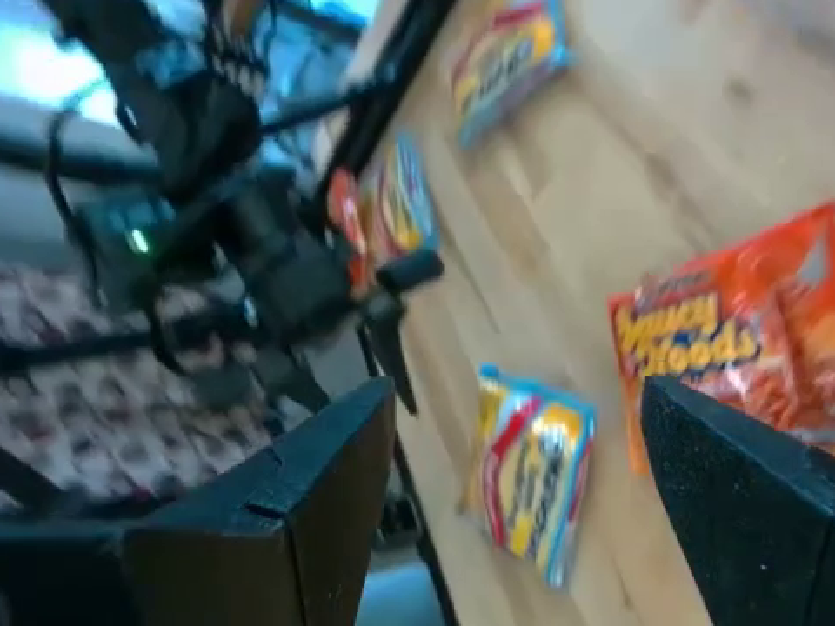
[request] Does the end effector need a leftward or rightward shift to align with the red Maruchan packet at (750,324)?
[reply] right
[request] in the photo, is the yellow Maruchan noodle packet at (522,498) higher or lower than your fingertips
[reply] Lower
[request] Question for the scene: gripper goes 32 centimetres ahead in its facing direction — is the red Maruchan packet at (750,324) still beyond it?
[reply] Nope
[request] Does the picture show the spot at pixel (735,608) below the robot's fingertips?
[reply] Yep
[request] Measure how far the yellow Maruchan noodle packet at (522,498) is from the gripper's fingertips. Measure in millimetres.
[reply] 324
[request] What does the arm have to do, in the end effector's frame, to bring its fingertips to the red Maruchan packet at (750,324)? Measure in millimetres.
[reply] 132 to the right, 54 down, 178 forward
